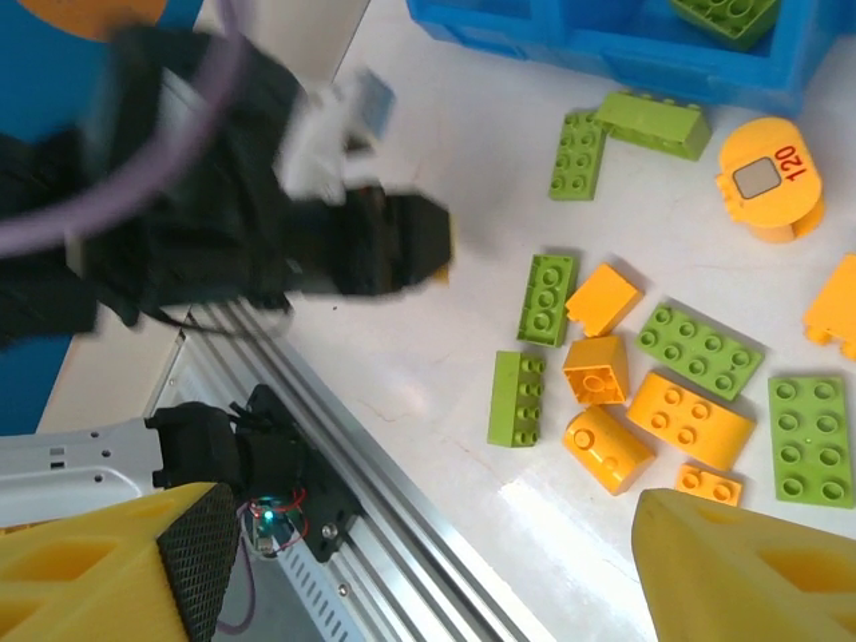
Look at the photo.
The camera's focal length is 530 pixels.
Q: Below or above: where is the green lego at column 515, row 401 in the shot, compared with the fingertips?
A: Above.
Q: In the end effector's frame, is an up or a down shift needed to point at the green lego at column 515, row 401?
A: Down.
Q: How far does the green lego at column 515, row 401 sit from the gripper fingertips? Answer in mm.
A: 264 millimetres.
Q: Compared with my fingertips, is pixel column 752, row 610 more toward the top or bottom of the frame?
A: Bottom.
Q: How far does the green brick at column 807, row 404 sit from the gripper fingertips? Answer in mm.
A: 262 millimetres.
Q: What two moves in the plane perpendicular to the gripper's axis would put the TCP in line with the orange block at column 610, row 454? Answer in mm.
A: Right by 105 millimetres; down by 135 millimetres.
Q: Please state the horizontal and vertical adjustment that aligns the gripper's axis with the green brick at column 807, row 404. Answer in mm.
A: Right by 194 millimetres; down by 87 millimetres.
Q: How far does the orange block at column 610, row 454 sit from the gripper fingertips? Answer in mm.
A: 243 millimetres.
